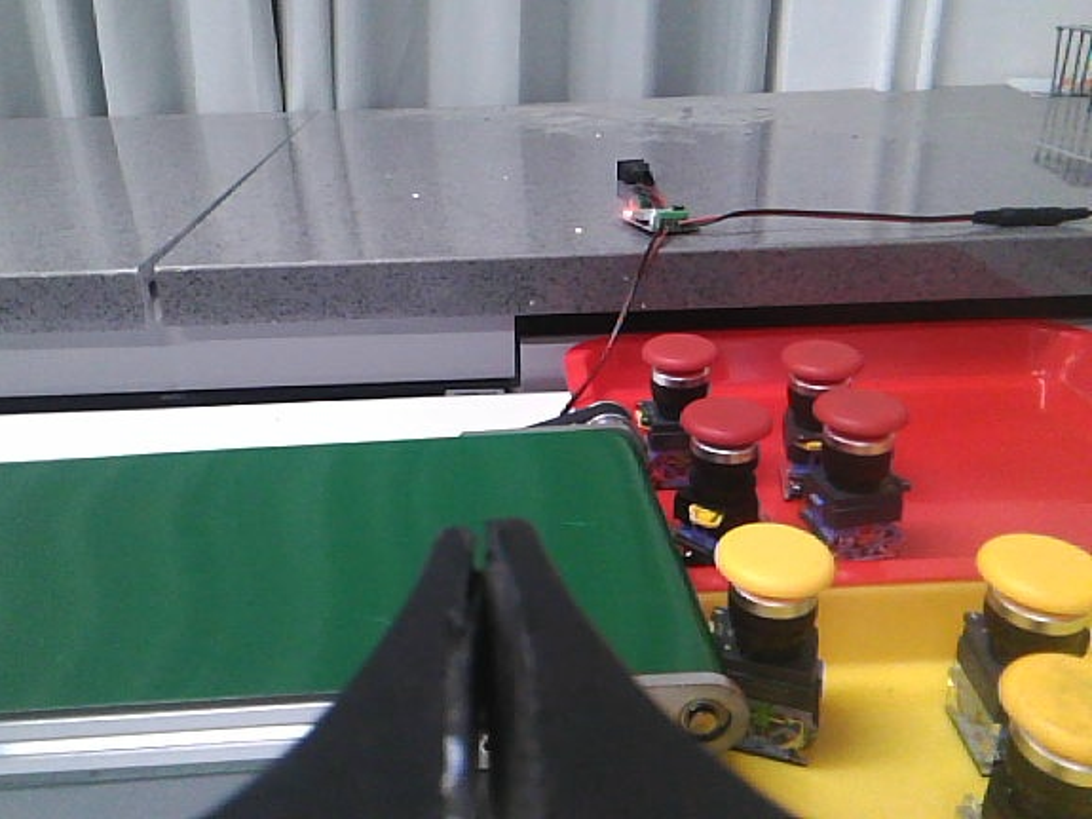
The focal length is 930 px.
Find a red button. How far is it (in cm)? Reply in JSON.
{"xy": [718, 420], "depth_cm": 39.8}
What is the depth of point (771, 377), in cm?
59.4
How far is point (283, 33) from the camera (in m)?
1.160
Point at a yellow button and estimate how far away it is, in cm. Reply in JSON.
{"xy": [773, 561], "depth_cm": 30.8}
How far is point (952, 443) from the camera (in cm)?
52.7
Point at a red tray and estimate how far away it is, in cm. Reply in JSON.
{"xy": [992, 453], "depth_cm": 51.4}
